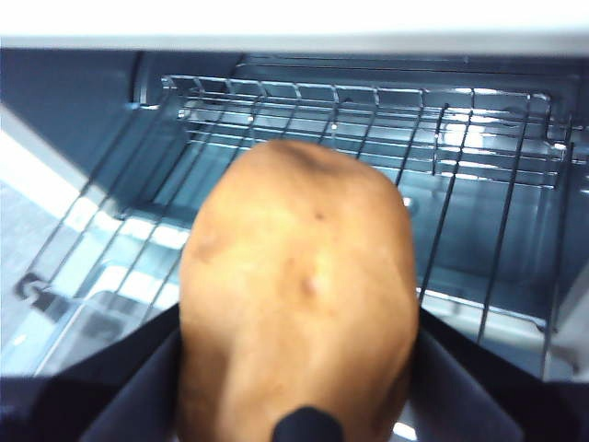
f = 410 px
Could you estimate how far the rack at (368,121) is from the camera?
27.7 cm.
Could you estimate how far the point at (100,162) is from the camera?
26.4 cm.
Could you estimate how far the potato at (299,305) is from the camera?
8.1 cm.
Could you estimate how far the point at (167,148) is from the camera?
30.2 cm.
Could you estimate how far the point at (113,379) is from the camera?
7.8 cm.
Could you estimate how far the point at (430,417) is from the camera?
10.2 cm.
